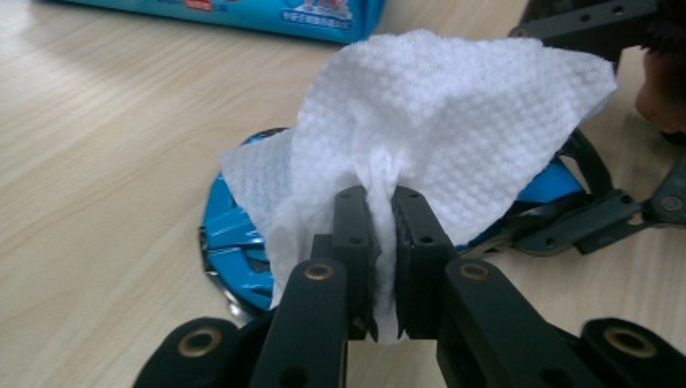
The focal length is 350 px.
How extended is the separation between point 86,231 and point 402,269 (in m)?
0.118

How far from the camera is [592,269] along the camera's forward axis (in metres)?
0.148

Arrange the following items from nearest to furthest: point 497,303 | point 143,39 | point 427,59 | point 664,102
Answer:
1. point 497,303
2. point 427,59
3. point 664,102
4. point 143,39

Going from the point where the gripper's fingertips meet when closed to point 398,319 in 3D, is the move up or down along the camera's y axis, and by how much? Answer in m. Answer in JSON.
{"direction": "down", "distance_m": 0.022}

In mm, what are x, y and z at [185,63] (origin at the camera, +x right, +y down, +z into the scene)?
(-81, -67, 178)

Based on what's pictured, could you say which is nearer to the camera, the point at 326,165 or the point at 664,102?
the point at 326,165

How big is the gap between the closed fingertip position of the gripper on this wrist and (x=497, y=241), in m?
0.051

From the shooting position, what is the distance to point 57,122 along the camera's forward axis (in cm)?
15.1

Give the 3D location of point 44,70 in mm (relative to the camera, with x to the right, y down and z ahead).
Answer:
(-141, -58, 164)

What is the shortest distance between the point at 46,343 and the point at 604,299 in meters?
0.202

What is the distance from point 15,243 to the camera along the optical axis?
123 millimetres

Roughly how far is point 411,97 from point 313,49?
12.7cm

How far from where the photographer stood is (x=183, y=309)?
0.390ft

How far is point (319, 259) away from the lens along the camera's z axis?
0.230 ft

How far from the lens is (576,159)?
138 mm

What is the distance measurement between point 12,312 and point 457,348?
136 millimetres

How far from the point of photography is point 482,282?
64 mm

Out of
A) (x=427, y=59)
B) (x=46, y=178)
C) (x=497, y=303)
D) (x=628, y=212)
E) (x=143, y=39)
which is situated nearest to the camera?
(x=497, y=303)

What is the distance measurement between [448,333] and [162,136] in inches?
5.58

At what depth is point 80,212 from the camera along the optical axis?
0.131 meters

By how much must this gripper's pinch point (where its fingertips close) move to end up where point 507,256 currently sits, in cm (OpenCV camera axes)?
(5.9, 1.8, 3.2)

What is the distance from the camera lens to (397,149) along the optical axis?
9.2cm

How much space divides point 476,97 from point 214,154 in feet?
0.361

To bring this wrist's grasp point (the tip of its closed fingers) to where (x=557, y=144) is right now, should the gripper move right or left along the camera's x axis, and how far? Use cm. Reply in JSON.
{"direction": "right", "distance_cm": 5.2}

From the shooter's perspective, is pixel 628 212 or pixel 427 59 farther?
pixel 628 212

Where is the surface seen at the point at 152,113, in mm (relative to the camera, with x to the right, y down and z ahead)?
(-87, -37, 159)

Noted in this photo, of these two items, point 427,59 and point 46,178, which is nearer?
point 427,59
